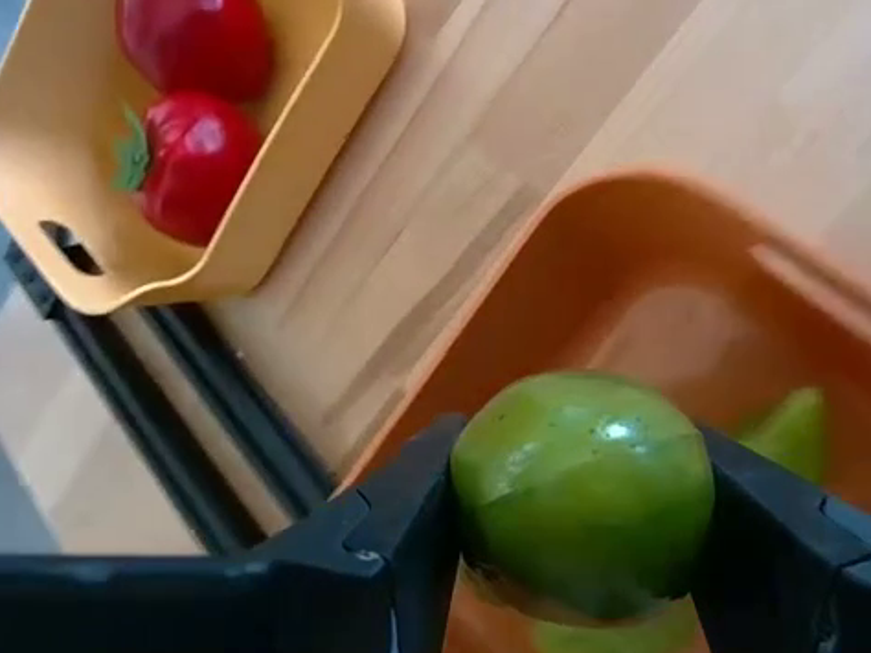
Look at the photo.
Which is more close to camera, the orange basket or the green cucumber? The green cucumber.
